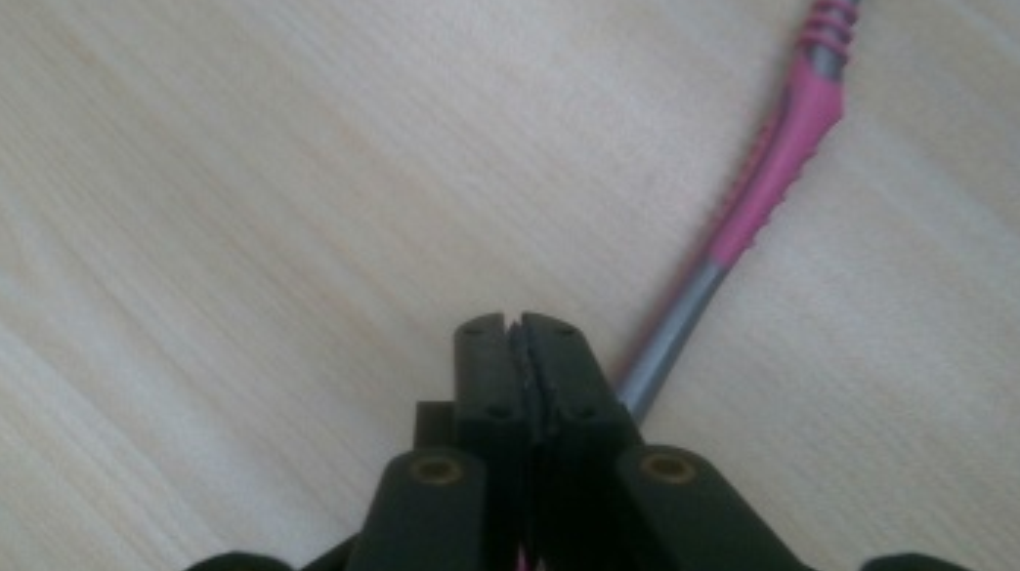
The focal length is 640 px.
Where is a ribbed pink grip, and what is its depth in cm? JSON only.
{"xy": [804, 115], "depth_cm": 11.9}
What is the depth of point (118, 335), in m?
0.143
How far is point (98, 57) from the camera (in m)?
0.143
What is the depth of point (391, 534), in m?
0.060
